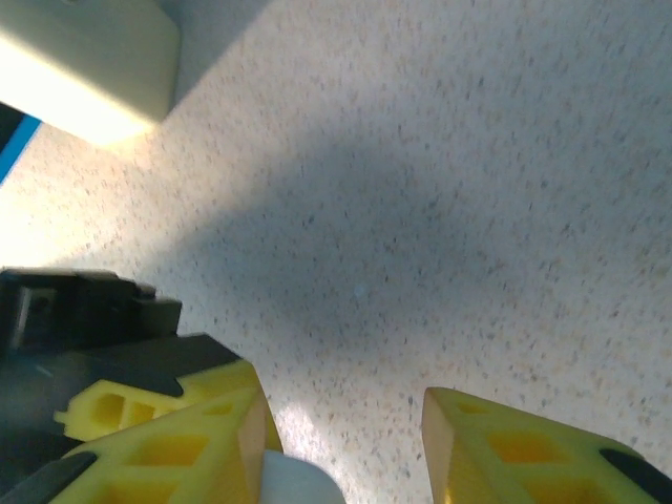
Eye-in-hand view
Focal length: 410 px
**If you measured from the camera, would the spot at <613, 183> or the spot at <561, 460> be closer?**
The spot at <561, 460>.

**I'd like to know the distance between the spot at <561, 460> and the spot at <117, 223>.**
40.8 centimetres.

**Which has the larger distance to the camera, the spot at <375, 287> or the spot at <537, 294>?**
The spot at <375, 287>.

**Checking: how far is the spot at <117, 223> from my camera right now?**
38.5 centimetres.

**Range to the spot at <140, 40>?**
35.8 centimetres.

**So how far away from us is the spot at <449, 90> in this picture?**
26.7 centimetres.

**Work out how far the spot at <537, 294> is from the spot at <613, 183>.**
7.1 centimetres.

